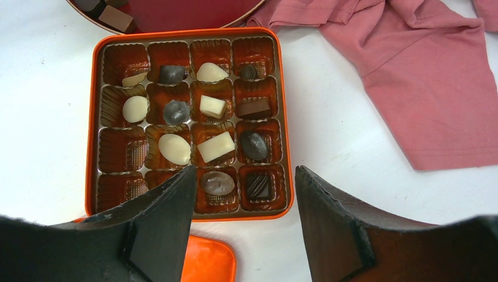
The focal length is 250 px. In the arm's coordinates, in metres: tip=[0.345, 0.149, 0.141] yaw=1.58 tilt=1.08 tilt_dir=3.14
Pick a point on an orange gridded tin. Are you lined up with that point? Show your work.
Orange gridded tin: pixel (128, 167)
Going straight down, the gripper lands at: (243, 179)
Gap right in the picture: about -0.119 m
Gap up in the picture: about 0.011 m
Picture right, in the arm's axes = (cos(yaw), sin(yaw)) = (cos(1.58), sin(1.58)) = (-0.009, 1.000)
Picture up, in the arm's axes = (-sin(yaw), cos(yaw)) = (-1.000, -0.009)
Move = gap right * picture right + gap up * picture up = -0.119 * (-0.009, 1.000) + 0.011 * (-1.000, -0.009) = (-0.010, -0.119) m
Target = tip + move = (0.345, 0.149) + (-0.010, -0.119) = (0.335, 0.030) m
Length of the move = sqrt((-0.010)^2 + (-0.119)^2) = 0.119 m
Lined up (within 0.02 m)? 0.119 >= 0.02, so no
